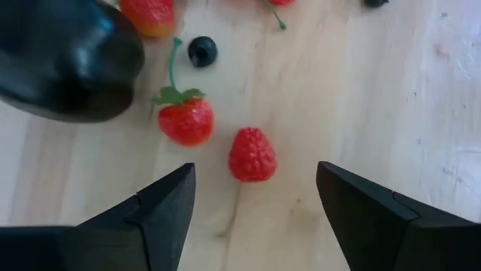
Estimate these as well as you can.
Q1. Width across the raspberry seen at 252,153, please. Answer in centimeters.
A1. 2.2 cm.

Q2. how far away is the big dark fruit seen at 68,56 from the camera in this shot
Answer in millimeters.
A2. 87 mm.

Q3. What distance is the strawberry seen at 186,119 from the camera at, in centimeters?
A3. 11.6 cm.

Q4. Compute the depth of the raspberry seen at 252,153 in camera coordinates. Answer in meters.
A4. 0.116 m.

